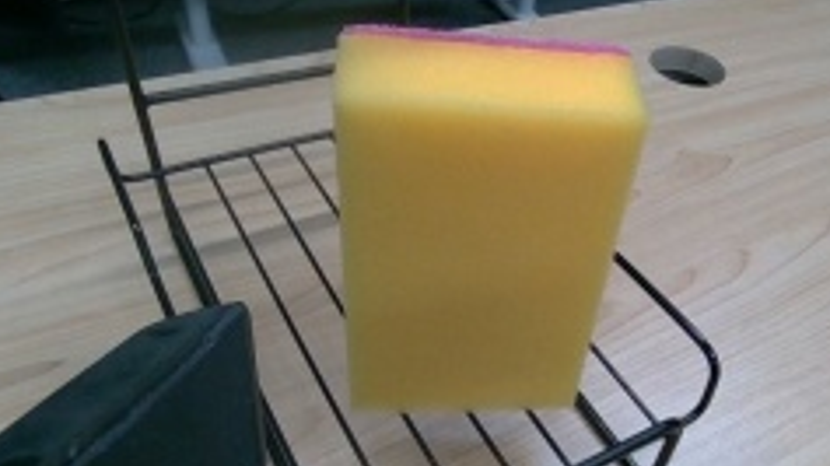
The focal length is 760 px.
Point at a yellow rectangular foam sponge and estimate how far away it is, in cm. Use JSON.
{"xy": [488, 124], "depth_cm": 16.5}
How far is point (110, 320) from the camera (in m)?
0.286
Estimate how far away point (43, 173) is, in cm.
33.6
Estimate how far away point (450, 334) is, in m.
0.209
